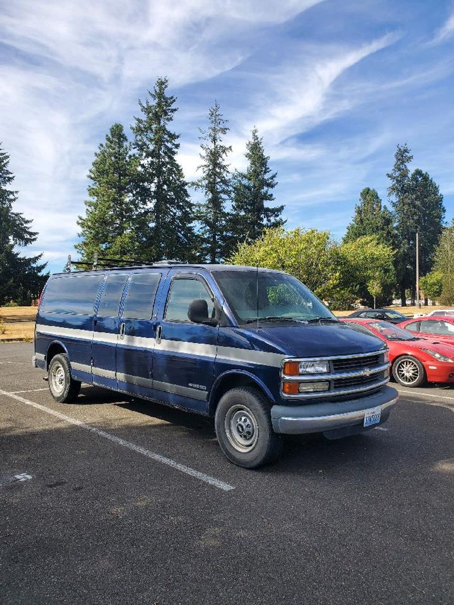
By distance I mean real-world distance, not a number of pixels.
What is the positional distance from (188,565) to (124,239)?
44506 millimetres

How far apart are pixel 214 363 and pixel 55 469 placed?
1.87 metres

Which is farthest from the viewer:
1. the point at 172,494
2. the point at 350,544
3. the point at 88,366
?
the point at 88,366

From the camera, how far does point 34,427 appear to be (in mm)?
6020

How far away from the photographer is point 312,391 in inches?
171

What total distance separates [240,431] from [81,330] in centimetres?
342

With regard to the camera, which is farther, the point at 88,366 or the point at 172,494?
the point at 88,366

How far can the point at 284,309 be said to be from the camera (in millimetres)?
5297

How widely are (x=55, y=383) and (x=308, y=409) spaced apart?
500 cm

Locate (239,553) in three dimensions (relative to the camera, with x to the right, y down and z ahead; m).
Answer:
(0.08, 1.66, 3.05)

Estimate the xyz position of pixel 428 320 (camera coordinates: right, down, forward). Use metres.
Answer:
(5.31, 0.46, 12.16)

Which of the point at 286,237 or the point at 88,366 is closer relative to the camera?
the point at 88,366

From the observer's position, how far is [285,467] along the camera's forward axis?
466cm

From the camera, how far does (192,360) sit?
16.7 feet

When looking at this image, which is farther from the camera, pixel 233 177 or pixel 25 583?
pixel 233 177

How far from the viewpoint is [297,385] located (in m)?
4.27

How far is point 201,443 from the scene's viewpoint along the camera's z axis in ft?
17.8

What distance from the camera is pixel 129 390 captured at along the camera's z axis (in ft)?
19.8

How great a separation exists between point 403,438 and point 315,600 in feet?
11.8

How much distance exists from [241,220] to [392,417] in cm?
5129

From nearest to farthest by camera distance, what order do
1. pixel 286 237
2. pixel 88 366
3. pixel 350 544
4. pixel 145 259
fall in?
1. pixel 350 544
2. pixel 88 366
3. pixel 286 237
4. pixel 145 259

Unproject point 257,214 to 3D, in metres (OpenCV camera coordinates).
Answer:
(3.97, -11.36, 59.09)

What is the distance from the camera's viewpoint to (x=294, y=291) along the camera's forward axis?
582 cm
